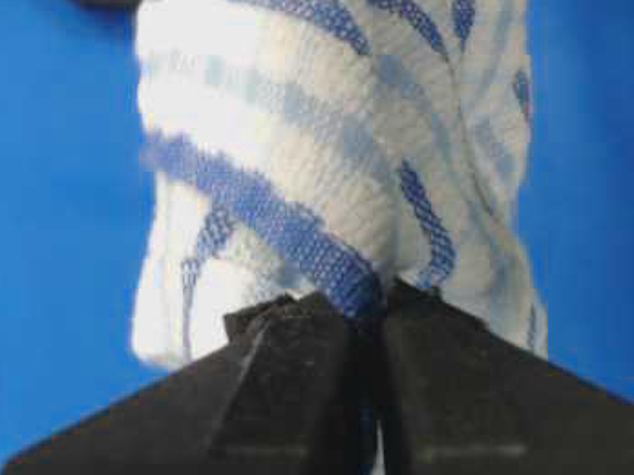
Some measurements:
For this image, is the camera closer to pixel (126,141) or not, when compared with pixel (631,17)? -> yep
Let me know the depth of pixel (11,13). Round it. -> The depth is 61 cm.
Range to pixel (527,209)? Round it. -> About 60 cm.
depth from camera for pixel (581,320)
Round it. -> 58 cm, roughly.
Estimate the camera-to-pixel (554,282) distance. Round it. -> Depth: 58 cm.
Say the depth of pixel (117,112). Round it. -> Roughly 59 cm.
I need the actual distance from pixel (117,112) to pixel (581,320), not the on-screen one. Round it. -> It's about 25 cm.
